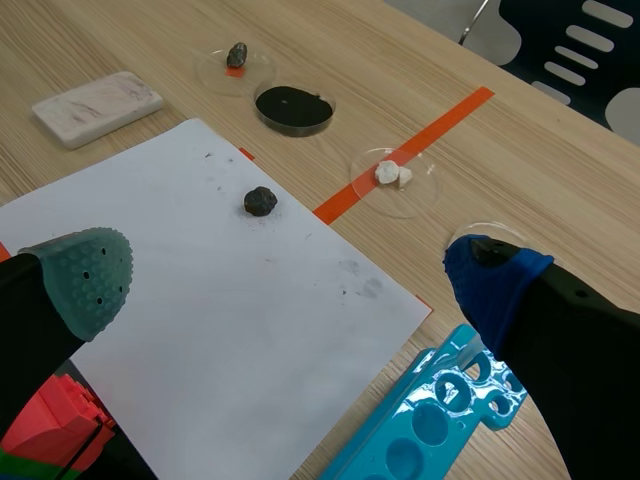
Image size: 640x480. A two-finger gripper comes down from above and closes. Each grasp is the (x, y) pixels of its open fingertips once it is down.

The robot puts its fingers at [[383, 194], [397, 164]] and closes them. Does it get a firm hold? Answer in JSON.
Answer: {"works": true}

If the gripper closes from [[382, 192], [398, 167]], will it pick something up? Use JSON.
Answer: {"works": true}

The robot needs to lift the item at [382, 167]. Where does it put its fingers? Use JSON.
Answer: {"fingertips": [[368, 174], [413, 178]]}

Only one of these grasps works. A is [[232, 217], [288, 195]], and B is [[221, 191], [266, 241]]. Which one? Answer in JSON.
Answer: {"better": "A", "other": "slips"}

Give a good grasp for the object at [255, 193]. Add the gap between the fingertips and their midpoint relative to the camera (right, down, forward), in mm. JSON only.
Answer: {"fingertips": [[228, 193], [293, 217]], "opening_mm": 63, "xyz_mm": [-58, -29, 346]}

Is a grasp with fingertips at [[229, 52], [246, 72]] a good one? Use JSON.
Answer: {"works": true}

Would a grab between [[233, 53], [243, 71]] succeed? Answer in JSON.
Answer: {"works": true}

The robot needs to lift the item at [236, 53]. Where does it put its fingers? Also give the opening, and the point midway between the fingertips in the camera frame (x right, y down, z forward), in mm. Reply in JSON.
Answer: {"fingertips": [[219, 67], [253, 53]], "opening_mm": 50, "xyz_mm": [-105, -209, 457]}

